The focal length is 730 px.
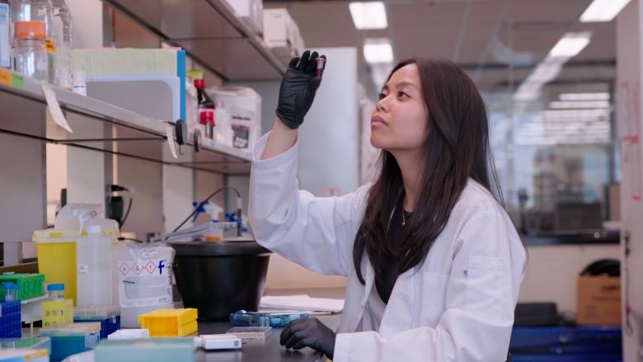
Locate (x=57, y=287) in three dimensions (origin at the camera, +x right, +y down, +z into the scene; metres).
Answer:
(-0.52, 0.21, 1.44)

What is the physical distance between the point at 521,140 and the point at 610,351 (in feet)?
10.6

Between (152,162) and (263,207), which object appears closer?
(263,207)

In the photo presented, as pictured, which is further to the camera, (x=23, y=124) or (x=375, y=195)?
(x=375, y=195)

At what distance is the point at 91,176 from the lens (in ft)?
7.41

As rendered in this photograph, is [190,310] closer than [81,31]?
Yes

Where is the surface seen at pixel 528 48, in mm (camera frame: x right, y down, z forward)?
(2120, -1363, 7496)

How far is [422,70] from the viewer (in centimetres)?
185

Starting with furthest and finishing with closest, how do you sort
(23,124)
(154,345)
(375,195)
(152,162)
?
(152,162), (375,195), (23,124), (154,345)

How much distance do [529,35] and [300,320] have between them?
6380 millimetres

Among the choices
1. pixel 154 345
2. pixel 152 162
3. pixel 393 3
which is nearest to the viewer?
pixel 154 345

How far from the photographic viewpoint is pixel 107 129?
1.71m

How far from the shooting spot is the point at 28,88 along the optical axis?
3.62 ft

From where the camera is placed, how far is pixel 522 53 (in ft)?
24.8

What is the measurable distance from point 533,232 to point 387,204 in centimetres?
487

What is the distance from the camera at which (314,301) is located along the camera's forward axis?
241 cm

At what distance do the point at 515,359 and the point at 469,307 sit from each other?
3544 millimetres

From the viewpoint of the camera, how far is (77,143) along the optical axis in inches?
79.2

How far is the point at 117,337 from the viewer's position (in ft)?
4.43

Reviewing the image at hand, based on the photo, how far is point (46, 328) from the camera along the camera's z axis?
52.0 inches

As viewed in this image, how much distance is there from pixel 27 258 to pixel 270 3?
4.83 metres

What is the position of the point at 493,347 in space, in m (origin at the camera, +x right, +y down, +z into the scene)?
(0.35, 0.34, 1.51)

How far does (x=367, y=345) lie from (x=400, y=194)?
60 cm
